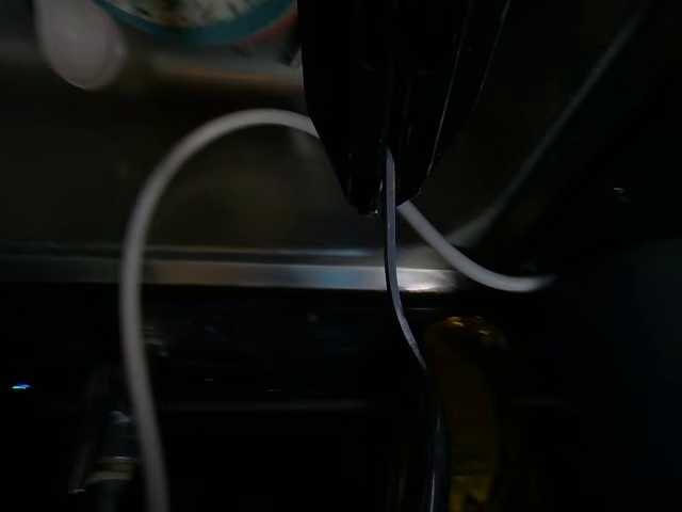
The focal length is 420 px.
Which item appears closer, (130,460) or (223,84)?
(130,460)

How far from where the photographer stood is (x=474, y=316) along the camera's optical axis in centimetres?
35.6

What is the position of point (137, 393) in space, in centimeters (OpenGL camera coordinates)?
(-12.5, -7.9, -25.6)

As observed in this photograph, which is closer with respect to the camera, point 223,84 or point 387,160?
point 387,160

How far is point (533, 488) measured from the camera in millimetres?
310

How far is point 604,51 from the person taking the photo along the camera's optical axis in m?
0.190

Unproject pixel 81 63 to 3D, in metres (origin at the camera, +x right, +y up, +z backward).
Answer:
(-0.208, 0.160, -0.333)

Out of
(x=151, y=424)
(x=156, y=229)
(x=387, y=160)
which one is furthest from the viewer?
(x=156, y=229)

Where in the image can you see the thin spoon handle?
(396, 289)

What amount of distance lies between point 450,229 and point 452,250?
20 mm

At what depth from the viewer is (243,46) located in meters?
0.349

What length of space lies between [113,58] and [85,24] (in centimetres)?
2.8

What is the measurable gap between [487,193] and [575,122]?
0.248 feet

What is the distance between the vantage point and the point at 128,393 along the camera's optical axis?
273 mm

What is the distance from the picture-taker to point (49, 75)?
1.142 ft

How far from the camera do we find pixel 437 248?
0.297m

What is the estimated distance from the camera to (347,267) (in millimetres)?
322

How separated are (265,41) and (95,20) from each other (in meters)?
0.130
